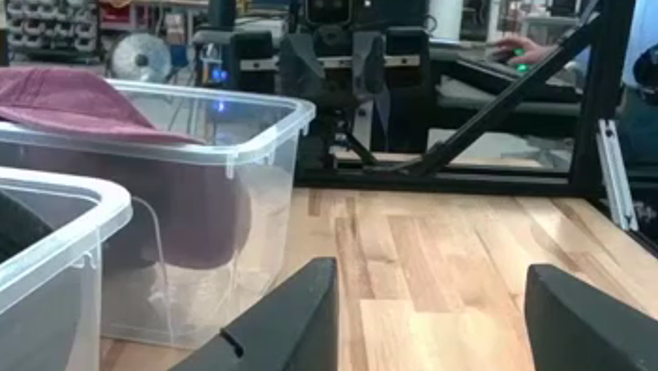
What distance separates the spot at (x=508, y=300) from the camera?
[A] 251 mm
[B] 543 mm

B

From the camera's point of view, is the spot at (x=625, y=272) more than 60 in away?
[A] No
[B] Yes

A

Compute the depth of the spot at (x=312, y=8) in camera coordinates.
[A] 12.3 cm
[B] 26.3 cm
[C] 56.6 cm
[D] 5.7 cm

C

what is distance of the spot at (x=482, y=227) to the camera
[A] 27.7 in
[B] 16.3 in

A

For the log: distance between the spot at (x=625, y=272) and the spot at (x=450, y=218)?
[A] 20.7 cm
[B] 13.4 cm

A

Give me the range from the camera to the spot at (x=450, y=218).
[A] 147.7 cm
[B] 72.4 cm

B

